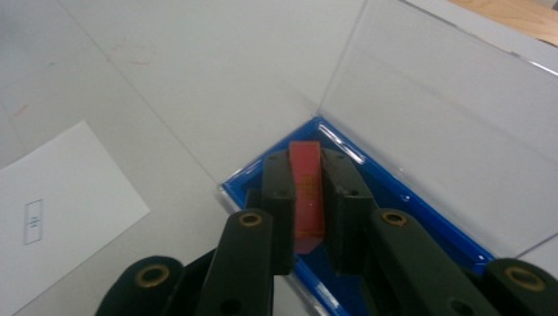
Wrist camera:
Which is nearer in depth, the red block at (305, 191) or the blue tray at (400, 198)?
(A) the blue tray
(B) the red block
B

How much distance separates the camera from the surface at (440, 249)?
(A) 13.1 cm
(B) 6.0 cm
B

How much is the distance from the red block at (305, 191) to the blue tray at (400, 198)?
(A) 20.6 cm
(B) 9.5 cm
B

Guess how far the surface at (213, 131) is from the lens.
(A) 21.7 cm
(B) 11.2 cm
A

